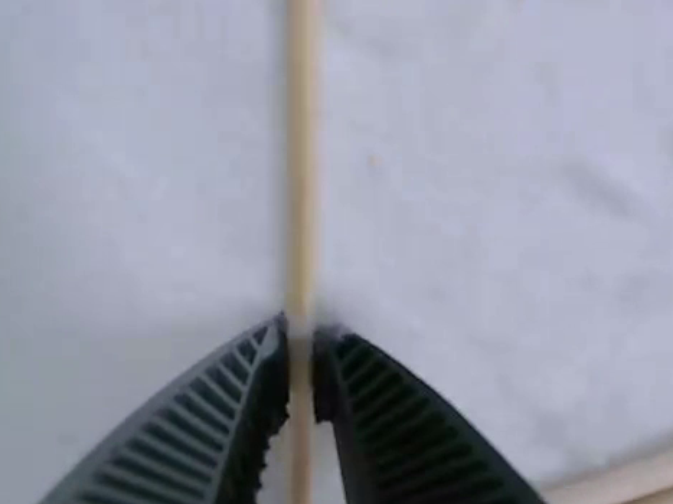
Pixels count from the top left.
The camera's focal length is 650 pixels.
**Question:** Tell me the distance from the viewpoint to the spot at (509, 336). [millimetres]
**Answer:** The camera is 126 mm from the spot at (509, 336).

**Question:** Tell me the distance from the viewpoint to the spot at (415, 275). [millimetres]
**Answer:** The camera is 124 mm from the spot at (415, 275).

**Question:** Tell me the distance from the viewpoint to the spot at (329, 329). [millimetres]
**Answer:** The camera is 129 mm from the spot at (329, 329).

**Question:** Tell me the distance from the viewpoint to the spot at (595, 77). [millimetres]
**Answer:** The camera is 111 mm from the spot at (595, 77).

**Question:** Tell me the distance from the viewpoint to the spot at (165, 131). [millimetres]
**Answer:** The camera is 120 mm from the spot at (165, 131).

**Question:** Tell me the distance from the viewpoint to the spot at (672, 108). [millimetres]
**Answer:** The camera is 111 mm from the spot at (672, 108).

